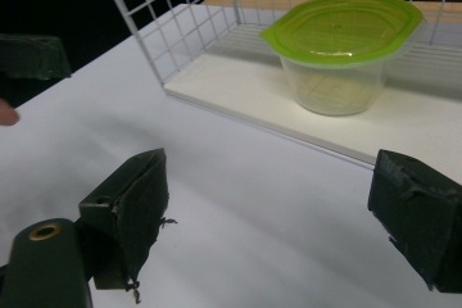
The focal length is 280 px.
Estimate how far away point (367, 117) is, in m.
0.224
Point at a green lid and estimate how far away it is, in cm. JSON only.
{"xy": [330, 32], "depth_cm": 20.9}
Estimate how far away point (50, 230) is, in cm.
6.4
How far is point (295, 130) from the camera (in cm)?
23.3
